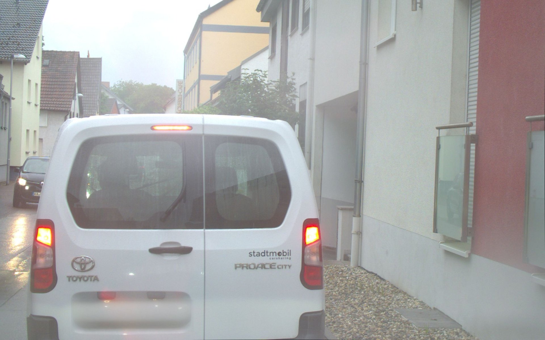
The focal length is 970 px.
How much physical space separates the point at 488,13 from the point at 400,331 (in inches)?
120

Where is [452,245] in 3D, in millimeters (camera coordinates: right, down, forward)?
(1756, 756, 9383)

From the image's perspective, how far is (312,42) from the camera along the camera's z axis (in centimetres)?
2180

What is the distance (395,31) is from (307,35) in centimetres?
1004

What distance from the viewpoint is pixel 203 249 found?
216 inches

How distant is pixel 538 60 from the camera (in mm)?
7185

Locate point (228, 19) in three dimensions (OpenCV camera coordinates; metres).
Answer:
(-2.33, -8.13, 54.20)

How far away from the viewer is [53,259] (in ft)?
17.9

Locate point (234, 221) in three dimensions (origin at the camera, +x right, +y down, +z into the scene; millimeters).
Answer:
(-209, 318, 5593)

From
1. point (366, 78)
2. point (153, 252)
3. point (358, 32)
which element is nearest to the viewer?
point (153, 252)

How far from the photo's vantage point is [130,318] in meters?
5.42

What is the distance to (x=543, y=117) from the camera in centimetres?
703

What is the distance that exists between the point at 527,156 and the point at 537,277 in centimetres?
94

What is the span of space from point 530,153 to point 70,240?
12.0ft

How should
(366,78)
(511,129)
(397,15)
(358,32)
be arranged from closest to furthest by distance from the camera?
(511,129) → (397,15) → (366,78) → (358,32)

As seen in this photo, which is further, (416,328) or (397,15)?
(397,15)

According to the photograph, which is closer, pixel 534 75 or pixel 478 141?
pixel 534 75

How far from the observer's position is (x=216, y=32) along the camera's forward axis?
54168 millimetres

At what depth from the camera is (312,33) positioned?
21817 millimetres

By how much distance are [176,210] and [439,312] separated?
16.0 feet

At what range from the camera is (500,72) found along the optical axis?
8110mm

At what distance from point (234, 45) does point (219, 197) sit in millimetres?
49225
